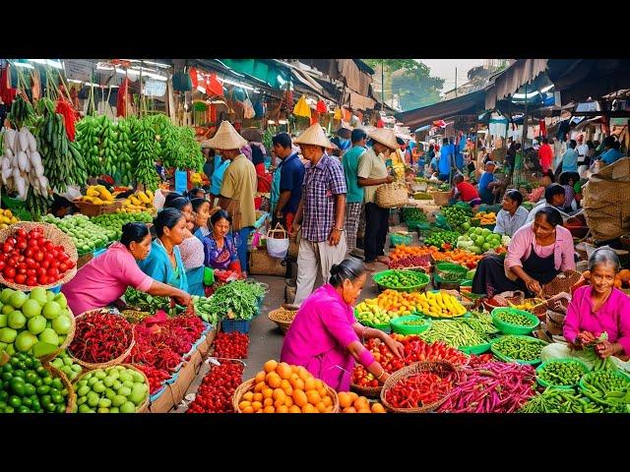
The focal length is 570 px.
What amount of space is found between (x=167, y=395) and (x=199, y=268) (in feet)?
6.57

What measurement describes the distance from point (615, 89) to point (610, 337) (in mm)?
5838

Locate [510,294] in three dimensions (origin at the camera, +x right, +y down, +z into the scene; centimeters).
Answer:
(188, 56, 547)

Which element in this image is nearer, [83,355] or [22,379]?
[22,379]

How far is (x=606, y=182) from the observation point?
19.7ft

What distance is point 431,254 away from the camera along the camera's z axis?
26.0 feet

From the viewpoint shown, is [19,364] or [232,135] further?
[232,135]

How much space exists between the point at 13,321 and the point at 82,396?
0.65 metres

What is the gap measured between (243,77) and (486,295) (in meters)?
6.95

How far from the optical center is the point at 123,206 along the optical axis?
282 inches

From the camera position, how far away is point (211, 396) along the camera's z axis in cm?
371

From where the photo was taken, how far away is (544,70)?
24.6ft

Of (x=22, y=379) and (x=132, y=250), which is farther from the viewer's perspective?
(x=132, y=250)

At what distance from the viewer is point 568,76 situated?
316 inches

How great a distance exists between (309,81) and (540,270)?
8.15 metres

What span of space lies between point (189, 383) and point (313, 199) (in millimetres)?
2229

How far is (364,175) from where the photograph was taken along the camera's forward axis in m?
7.60

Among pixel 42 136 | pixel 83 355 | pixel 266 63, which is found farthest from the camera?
pixel 266 63

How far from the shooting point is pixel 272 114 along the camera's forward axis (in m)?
14.5

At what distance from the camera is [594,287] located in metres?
3.90

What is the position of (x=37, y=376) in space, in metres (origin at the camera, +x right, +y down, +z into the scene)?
(-1.55, 0.78, 3.17)

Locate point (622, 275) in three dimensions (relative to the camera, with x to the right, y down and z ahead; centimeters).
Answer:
(287, 37, 530)

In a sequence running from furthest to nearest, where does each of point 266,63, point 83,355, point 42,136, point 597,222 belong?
point 266,63
point 597,222
point 42,136
point 83,355
